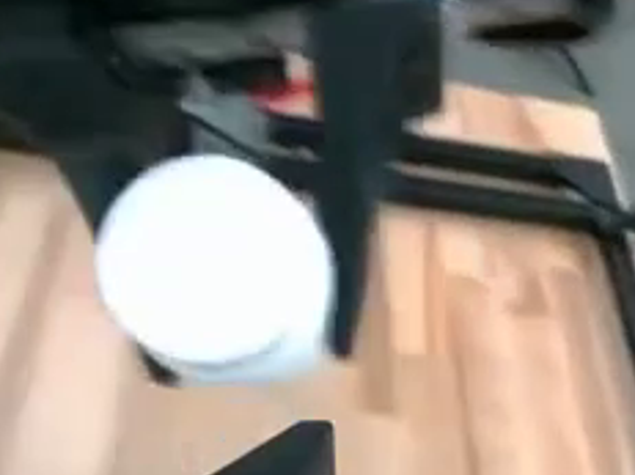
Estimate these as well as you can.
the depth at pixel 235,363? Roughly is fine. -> I'd estimate 6 in.
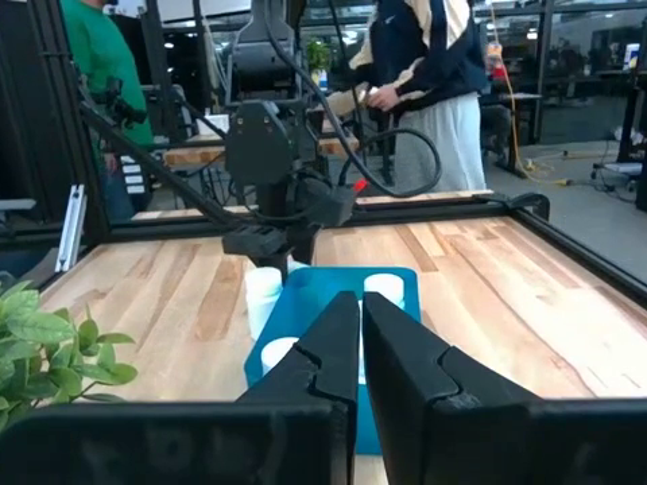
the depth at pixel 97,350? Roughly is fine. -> I'd estimate 11 in.
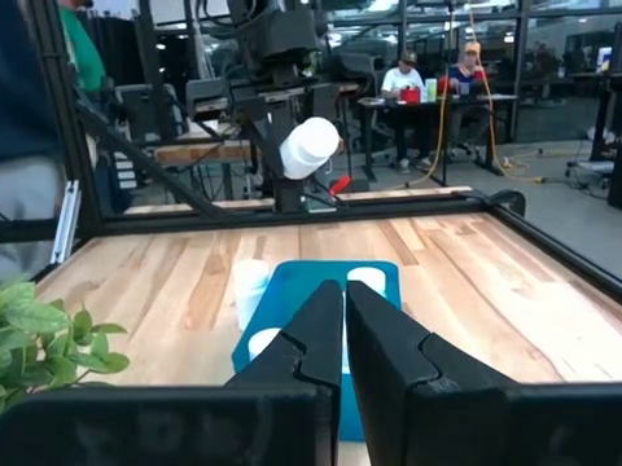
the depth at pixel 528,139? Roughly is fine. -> I'd estimate 187 in.
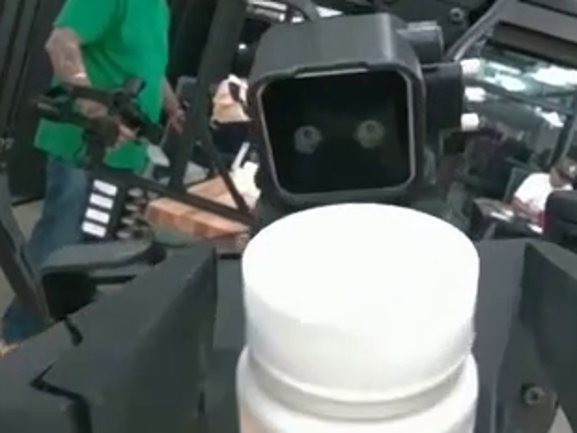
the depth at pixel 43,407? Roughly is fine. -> I'd estimate 2 in.
